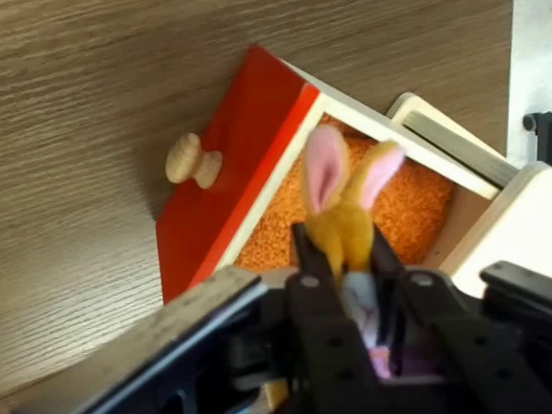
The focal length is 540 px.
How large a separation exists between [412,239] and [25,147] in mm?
198

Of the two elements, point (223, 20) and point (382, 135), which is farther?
point (223, 20)

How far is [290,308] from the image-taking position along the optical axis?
0.384 feet

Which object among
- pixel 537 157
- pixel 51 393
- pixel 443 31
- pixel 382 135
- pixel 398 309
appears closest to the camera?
pixel 51 393

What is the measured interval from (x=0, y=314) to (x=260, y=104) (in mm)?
206

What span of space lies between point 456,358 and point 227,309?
4.6 cm

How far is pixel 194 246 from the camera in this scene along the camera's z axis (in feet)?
0.752

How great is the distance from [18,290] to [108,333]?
0.063 metres

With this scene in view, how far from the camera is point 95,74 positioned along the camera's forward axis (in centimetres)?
25.7

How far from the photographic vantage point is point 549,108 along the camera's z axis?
127.8cm

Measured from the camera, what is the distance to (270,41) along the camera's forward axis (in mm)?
275

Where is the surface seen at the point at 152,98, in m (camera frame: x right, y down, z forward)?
(-0.063, -0.055, 0.271)

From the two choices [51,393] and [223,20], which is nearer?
[51,393]

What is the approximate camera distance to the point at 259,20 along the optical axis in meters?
0.268

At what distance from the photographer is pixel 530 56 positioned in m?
1.190

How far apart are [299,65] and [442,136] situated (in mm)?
83

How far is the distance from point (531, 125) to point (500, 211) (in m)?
1.187

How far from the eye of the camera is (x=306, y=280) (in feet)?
0.421

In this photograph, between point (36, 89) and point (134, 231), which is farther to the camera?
point (134, 231)

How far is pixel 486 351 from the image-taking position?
96 millimetres

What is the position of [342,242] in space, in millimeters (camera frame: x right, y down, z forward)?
(19, 10, 154)

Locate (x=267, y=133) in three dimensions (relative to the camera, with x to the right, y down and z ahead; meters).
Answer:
(-0.003, -0.028, 0.200)

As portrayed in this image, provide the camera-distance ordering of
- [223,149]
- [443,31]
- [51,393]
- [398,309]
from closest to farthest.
[51,393]
[398,309]
[223,149]
[443,31]
